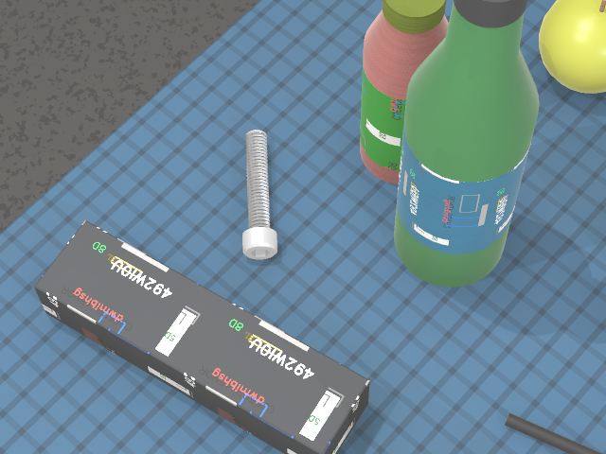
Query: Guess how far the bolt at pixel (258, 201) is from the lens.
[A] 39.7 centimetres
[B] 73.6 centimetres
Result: B
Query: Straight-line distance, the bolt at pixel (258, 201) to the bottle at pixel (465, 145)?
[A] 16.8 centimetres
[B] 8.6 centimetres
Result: A
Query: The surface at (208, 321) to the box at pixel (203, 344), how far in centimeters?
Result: 1.3 centimetres
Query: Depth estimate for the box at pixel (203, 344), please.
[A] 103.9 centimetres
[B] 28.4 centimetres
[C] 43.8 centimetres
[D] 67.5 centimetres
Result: D
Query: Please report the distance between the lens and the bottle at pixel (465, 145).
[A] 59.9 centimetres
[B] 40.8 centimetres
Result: A
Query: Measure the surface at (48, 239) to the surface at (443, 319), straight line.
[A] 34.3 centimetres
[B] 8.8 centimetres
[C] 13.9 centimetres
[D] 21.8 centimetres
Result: D
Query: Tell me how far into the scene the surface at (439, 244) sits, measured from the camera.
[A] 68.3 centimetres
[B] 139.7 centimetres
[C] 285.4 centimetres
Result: A
